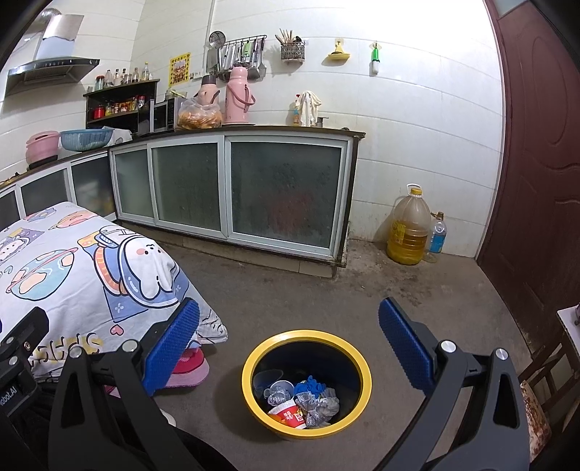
Which one is closer to the lens, the big oil jug @ (408, 232) or the yellow-rimmed trash bin @ (254, 362), in this image?
=> the yellow-rimmed trash bin
Looking at this photo, what's the depth of the point at (181, 196)?
=> about 1.21 m
Looking at this photo, what's the depth of the point at (132, 344)?
=> about 0.06 m
The point at (428, 267) is further than the point at (173, 359) by how much?
=> about 1.20 m
camera to the point at (161, 122) distance pls
=> about 1.26 m
Need depth of the point at (283, 233) from the camera.
=> about 1.15 m
camera to the point at (423, 217) distance pls
=> about 1.21 m
Please determine how far apart the yellow-rimmed trash bin @ (254, 362) and the big oil jug @ (408, 232) are.
=> about 1.20 m
